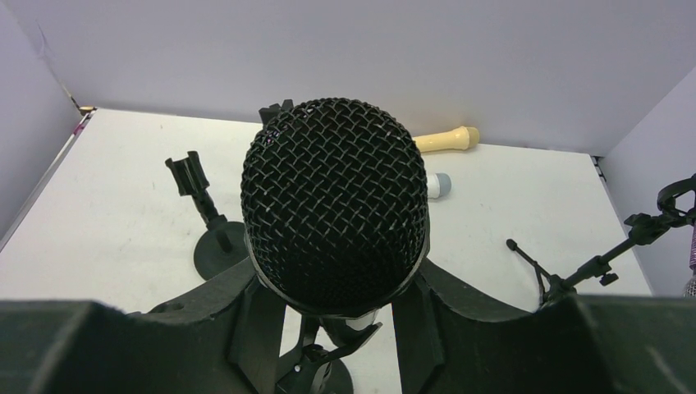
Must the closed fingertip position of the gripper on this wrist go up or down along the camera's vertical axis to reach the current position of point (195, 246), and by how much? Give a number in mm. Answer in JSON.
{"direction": "down", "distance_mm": 66}

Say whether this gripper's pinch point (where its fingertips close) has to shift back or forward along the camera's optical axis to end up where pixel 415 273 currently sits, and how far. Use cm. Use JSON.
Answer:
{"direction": "back", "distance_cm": 5.3}

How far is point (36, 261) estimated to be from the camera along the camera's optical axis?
0.575 metres

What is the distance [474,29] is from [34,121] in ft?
2.751

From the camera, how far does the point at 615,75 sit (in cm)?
64.6

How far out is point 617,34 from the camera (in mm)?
585

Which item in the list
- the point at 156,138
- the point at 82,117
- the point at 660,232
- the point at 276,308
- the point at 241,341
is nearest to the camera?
the point at 241,341

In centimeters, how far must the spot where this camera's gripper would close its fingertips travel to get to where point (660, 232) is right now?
40.8

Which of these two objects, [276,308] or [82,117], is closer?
[276,308]

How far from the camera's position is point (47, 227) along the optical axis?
1.997 ft

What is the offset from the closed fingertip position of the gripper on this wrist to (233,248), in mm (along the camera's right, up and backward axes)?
(-183, -68, -441)

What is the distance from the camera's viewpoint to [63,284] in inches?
21.89

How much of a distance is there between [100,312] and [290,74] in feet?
2.311

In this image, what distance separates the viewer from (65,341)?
33 millimetres

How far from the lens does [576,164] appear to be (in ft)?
2.552

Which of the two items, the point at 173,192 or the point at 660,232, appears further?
the point at 173,192

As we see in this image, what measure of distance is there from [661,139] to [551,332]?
0.871 m

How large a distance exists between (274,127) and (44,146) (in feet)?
2.827

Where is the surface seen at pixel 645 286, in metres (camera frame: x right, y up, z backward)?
(0.527, -0.159, -0.618)

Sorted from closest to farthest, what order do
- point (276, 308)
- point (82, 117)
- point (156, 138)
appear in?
point (276, 308)
point (156, 138)
point (82, 117)

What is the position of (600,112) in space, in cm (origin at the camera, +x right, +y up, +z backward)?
(51.9, 17.0, -71.7)

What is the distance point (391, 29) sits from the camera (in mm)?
607

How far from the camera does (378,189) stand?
86 millimetres

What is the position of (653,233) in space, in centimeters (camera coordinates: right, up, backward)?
(33.3, -4.0, -38.0)

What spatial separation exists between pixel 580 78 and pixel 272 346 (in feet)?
2.499

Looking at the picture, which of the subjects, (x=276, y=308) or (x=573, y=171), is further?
(x=573, y=171)

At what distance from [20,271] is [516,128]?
3.120ft
